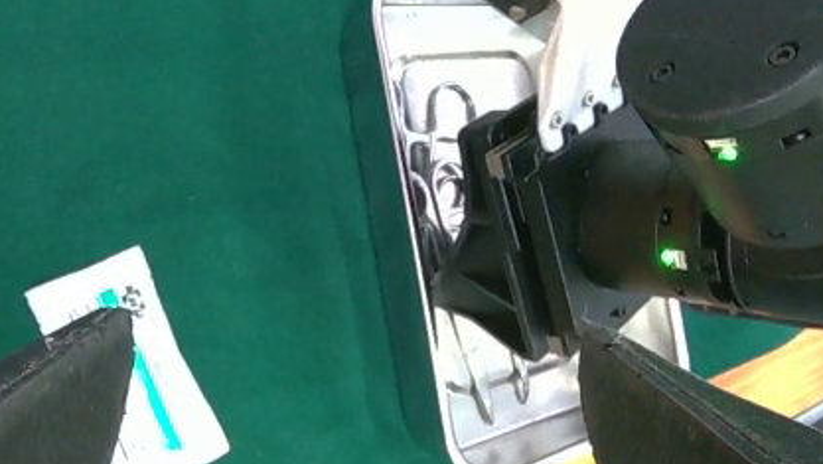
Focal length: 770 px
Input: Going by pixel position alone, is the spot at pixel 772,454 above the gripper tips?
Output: no
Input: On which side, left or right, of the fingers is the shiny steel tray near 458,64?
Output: right
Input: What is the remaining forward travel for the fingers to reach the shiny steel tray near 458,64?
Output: 0.249 metres
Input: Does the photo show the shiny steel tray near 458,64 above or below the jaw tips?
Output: above
